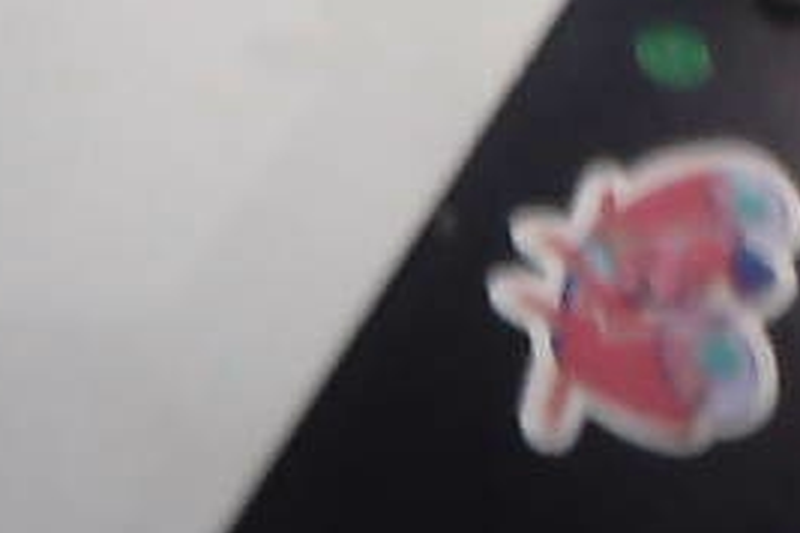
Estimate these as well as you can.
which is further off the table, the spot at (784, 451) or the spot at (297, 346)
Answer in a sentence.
It's the spot at (784, 451).
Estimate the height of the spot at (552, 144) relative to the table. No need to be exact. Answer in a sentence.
Its height is 3 cm.
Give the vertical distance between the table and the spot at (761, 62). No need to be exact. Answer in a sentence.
It's 3 cm up.
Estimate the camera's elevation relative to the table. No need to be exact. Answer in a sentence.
The camera is at 16 cm.
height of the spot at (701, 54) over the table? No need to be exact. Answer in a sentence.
It's 3 cm up.
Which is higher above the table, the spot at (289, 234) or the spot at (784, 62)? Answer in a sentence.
It's the spot at (784, 62).
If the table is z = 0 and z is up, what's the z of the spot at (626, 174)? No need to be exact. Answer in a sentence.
It's 3 cm up.
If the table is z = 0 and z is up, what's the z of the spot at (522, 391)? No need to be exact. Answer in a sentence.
It's 3 cm up.
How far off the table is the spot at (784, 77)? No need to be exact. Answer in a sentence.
Its height is 3 cm.
